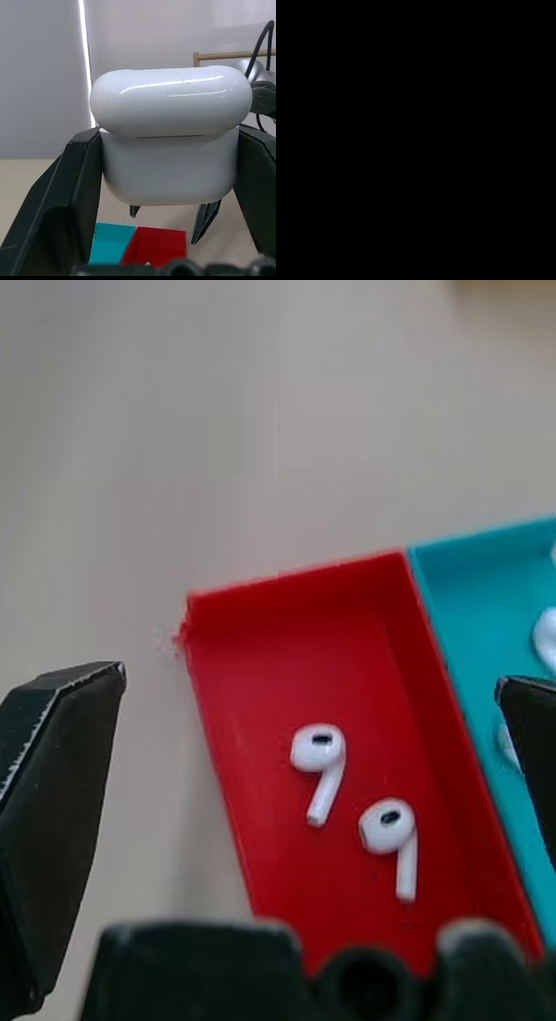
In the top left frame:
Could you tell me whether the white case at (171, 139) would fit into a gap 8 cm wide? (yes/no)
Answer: Yes
